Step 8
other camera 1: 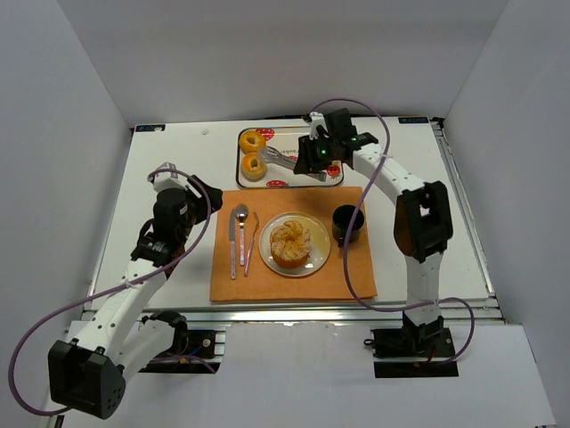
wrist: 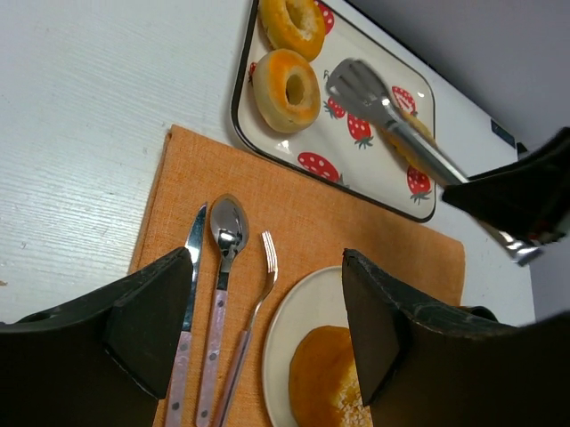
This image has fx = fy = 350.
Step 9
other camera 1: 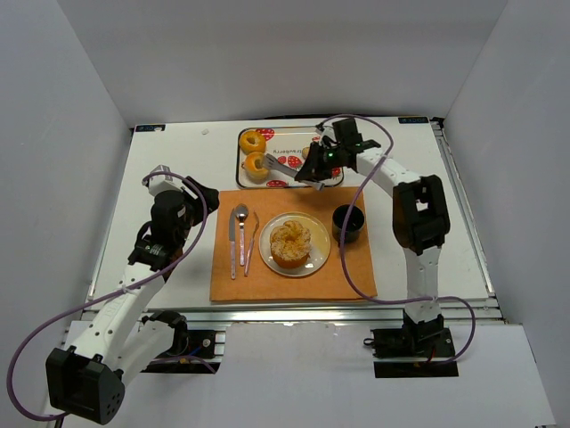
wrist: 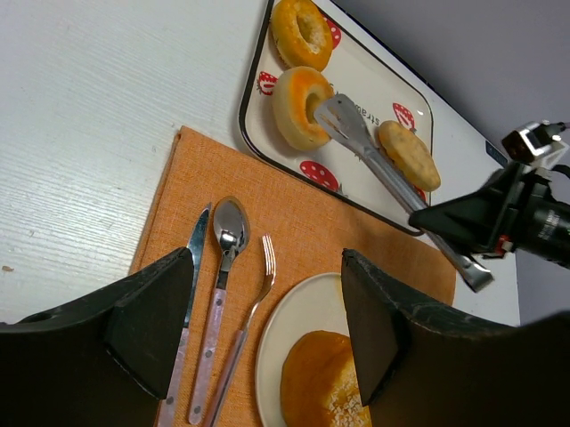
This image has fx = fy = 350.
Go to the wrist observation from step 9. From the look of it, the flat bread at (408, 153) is 516 millimetres from the camera.
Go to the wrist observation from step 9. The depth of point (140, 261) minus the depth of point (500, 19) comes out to -242 millimetres.
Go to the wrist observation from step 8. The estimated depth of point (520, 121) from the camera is 760 millimetres.
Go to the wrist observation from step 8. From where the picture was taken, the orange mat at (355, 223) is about 434 millimetres away.
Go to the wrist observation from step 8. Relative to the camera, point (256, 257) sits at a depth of 355 millimetres.
